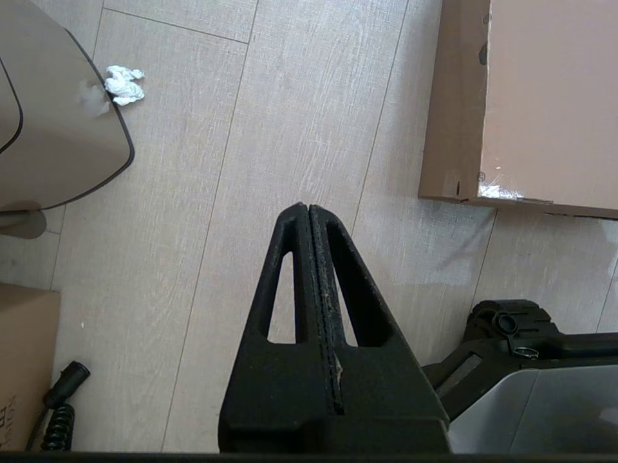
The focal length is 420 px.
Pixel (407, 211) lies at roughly six hundred seventy millimetres from the camera.
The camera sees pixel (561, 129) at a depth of five hundred one millimetres.
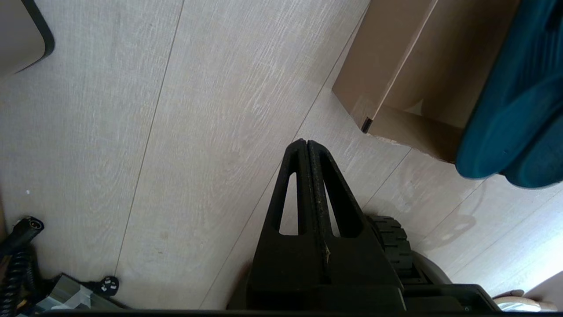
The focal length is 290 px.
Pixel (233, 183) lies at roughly five hundred one millimetres from the camera.
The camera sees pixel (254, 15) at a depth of three hundred thirty-seven millimetres.
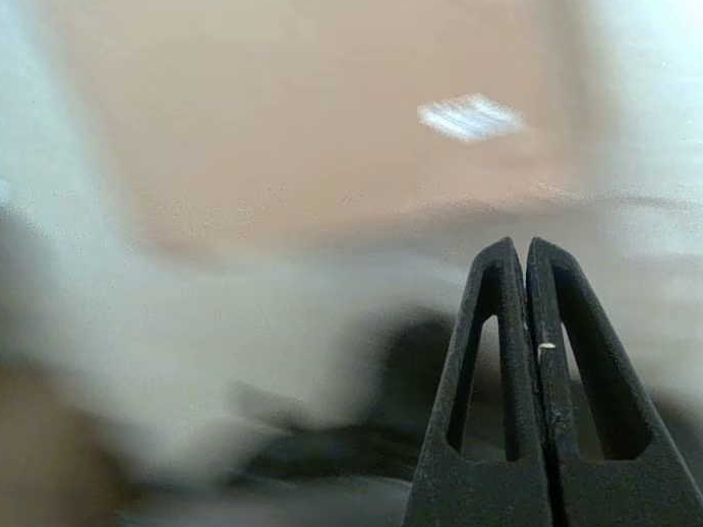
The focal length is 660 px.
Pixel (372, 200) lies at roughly four hundred fifty-two millimetres from the camera.
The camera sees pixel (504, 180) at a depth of four hundred eight millimetres.
